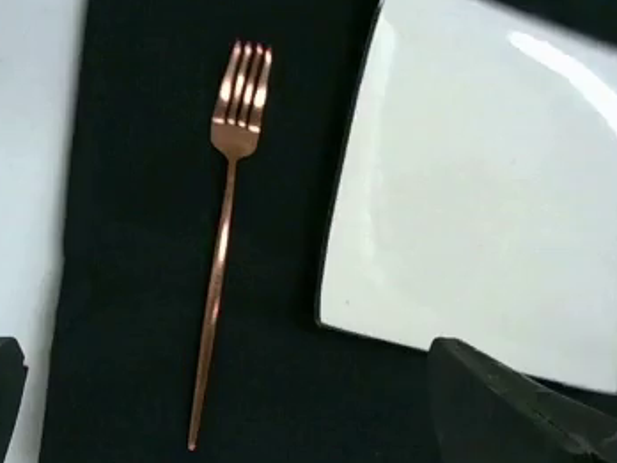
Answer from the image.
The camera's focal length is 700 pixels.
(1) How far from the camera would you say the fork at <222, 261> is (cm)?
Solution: 37.6
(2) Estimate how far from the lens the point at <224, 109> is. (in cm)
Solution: 38.5
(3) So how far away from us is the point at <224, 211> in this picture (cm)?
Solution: 37.9
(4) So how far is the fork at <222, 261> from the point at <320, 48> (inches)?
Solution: 5.3
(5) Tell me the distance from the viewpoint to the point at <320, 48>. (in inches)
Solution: 16.0
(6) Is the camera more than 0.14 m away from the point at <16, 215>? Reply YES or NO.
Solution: YES.
